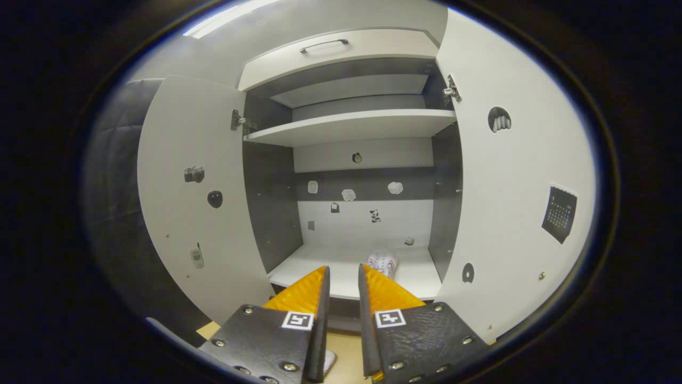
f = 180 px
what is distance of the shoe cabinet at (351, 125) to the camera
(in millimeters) 367
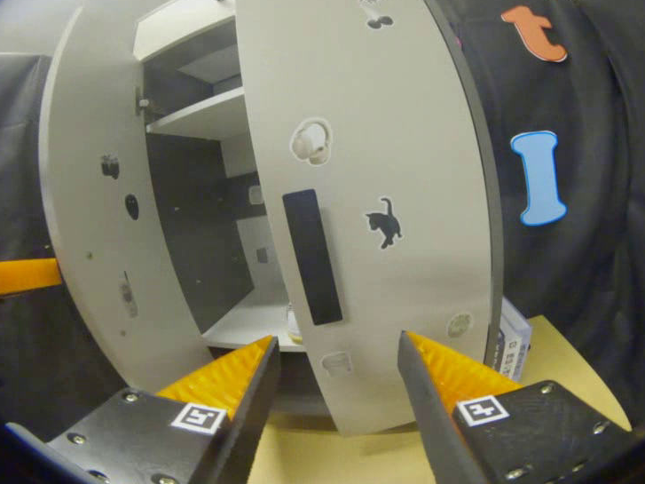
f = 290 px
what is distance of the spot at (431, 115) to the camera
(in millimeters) 264
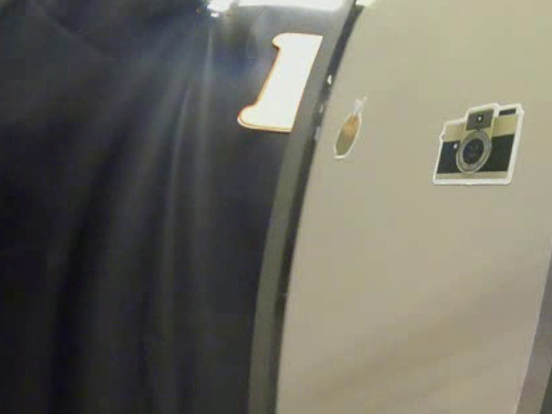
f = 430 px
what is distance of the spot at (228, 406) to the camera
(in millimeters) 755
